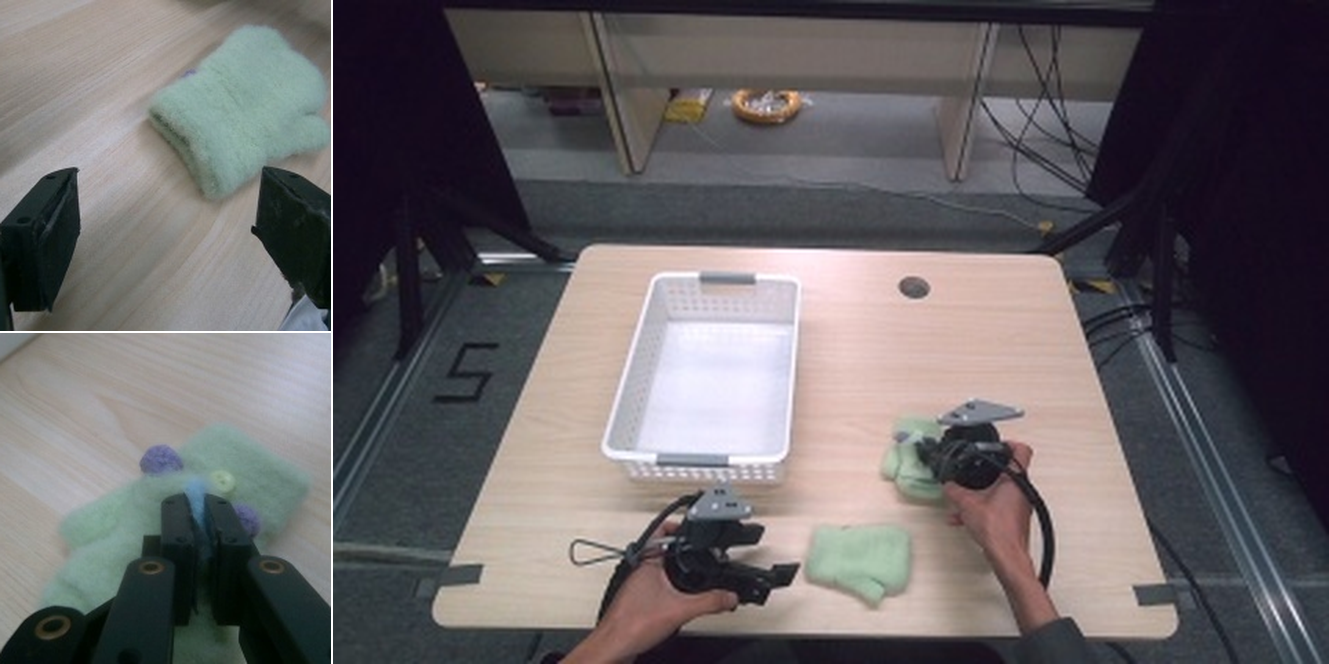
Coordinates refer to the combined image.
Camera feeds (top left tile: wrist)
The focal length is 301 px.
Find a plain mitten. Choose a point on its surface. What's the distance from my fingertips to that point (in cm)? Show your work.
Where the fingertips would meet: at (171, 185), depth ≈ 11.4 cm
Plain mitten: at (243, 124), depth ≈ 14.7 cm
Ahead = object depth - fingertip depth = 14.7 - 11.4 = 3.3 cm
Right of the fingertips ≈ 3.8 cm
Down from the fingertips ≈ -2.8 cm
Straight-line distance = √(ahead² + right² + down²) = √(3.3² + 3.8² + (-2.8)²) = 5.8 cm
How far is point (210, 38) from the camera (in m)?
0.203
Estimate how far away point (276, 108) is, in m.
0.154
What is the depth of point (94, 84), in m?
0.157
